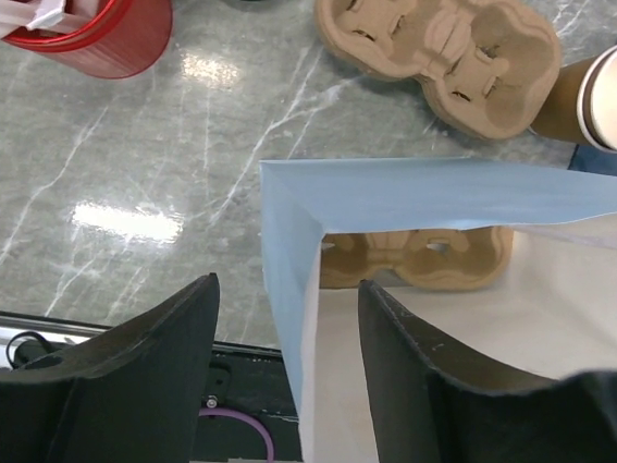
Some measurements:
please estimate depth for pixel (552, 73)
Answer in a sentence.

The distance from the camera to pixel (552, 73) is 14.4 in.

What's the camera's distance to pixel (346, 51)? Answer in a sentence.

In this image, the depth of pixel (346, 51) is roughly 13.1 in.

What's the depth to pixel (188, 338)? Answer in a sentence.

The distance from the camera to pixel (188, 338) is 4.4 in.

